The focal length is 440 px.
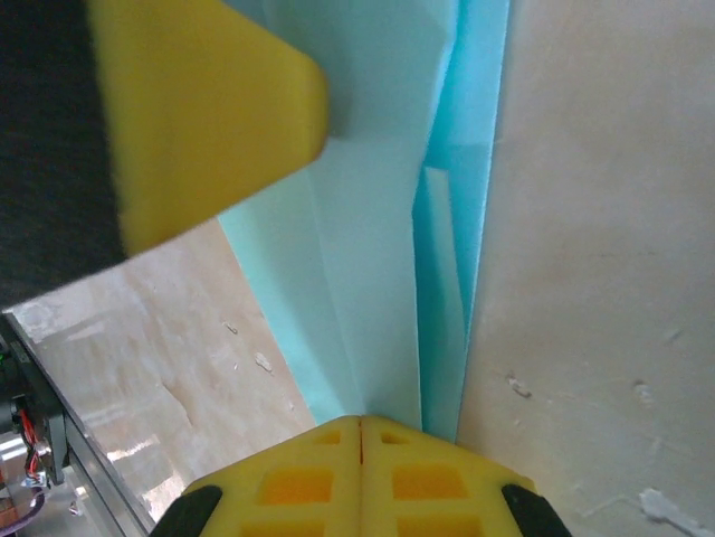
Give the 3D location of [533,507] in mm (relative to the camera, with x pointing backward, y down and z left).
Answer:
(-59, 31, -24)

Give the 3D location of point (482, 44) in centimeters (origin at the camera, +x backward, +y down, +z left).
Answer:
(-6.4, -3.4, -1.8)

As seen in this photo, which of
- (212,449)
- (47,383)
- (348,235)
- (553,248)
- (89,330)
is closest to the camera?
(553,248)

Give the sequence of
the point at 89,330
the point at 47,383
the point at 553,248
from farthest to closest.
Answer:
the point at 47,383
the point at 89,330
the point at 553,248

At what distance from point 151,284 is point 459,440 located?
13.0cm

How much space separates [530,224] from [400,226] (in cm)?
2.3

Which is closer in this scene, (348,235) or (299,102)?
(299,102)

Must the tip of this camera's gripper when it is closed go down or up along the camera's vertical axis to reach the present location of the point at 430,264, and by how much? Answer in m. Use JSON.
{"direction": "up", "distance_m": 0.037}

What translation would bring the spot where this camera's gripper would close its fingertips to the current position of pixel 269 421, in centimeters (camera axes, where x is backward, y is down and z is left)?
(-2.9, 0.6, 2.5)

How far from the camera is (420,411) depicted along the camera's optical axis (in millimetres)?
84

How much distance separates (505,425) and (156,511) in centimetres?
19.6

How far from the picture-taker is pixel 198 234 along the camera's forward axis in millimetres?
133

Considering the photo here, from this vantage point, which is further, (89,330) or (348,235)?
(89,330)

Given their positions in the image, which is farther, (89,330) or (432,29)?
(89,330)

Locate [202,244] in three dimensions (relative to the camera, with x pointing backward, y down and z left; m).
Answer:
(-0.132, -0.009, 0.047)

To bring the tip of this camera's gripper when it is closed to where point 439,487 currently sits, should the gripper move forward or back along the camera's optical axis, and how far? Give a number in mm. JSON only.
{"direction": "back", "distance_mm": 22}

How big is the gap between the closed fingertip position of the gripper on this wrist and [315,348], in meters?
0.022

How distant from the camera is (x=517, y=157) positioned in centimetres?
6.4

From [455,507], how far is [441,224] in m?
0.042

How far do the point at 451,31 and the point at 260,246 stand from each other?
65 millimetres

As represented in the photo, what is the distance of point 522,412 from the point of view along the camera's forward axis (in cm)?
7.0

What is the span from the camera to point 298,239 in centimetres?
10.0

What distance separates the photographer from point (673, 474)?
57 mm

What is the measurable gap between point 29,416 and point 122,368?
8.92 inches

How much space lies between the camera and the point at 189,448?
0.164 meters

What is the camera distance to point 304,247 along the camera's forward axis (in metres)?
0.099

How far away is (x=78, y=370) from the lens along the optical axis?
10.17 inches
